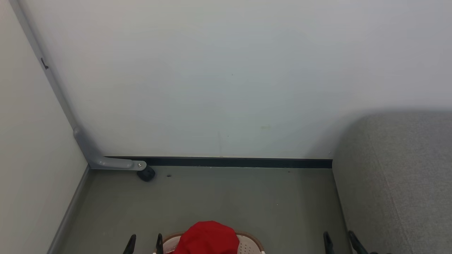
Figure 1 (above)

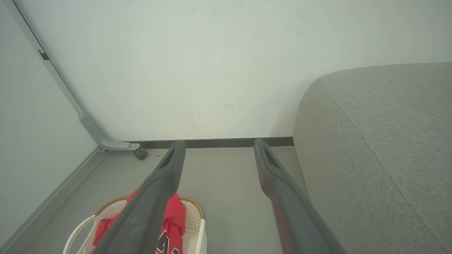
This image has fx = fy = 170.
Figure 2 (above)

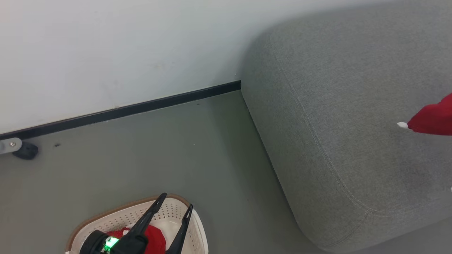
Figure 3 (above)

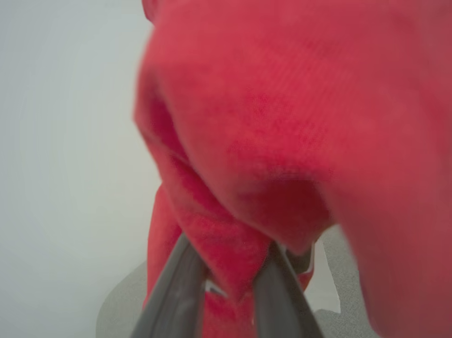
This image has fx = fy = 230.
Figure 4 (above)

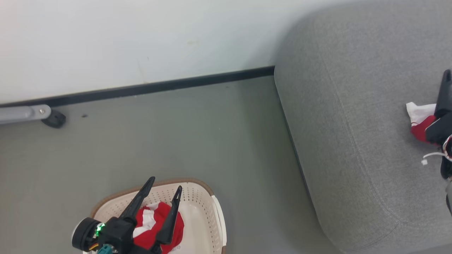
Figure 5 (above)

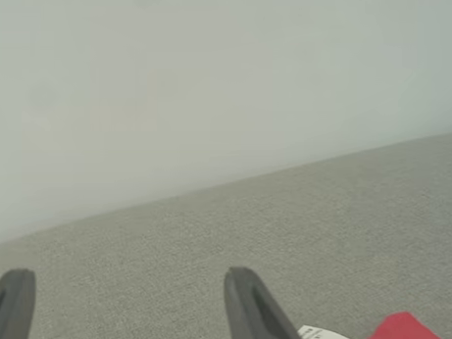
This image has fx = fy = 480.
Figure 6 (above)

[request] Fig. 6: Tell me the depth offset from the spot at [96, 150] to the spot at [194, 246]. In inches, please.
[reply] Depth difference is -5 inches.
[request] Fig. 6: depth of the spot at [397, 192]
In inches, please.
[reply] Close to 17 inches.
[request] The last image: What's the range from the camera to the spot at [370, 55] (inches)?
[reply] Maybe 22 inches.
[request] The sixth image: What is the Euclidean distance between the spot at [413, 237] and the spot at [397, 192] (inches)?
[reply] Around 3 inches.
